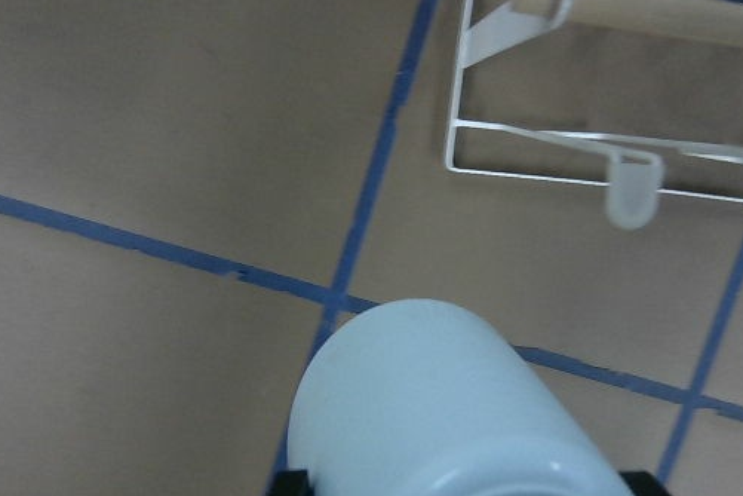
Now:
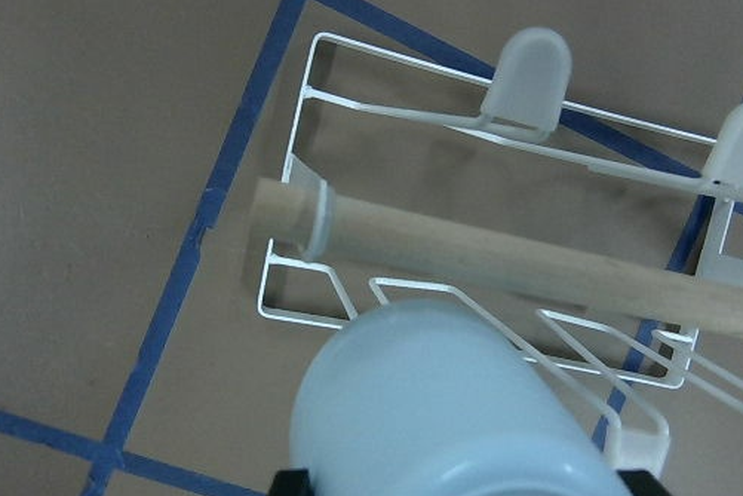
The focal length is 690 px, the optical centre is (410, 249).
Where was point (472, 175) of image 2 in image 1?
[614, 41]
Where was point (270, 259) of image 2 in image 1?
[456, 123]
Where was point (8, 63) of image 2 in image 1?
out of view
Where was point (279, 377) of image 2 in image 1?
[466, 227]
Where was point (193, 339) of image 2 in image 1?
[396, 199]
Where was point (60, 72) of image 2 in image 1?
out of view
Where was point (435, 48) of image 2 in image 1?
out of view
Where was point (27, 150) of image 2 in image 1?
[260, 53]
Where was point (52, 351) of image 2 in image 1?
[289, 215]
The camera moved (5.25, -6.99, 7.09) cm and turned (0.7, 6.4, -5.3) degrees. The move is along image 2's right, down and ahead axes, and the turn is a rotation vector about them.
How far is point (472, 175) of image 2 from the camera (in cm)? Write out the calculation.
Match in image 1: (614, 41)
Lens distortion: small
Corrected for the turn = (614, 41) rotated by (-0.7, -6.4, 5.3) degrees = (549, 71)
Shift in y = 71 - 175 = -104 px
Pixels from centre = 71 - 249 = -178 px
Depth = (focal length * move down - pixels from centre * move ahead) / shift = (690 * (-6.99) - (-178) * 7.09) / (-104) = (-4823.1 - (-1262.02)) / (-104) = -3561.08 / (-104) = 34.2 cm
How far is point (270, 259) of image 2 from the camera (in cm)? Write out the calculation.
Match in image 1: (456, 123)
Lens distortion: small
Corrected for the turn = (456, 123) rotated by (-0.7, -6.4, 5.3) degrees = (390, 133)
Shift in y = 133 - 259 = -126 px
Pixels from centre = 133 - 249 = -116 px
Depth = (focal length * move down - pixels from centre * move ahead) / shift = (690 * (-6.99) - (-116) * 7.09) / (-126) = (-4823.1 - (-822.44)) / (-126) = -4000.66 / (-126) = 31.8 cm
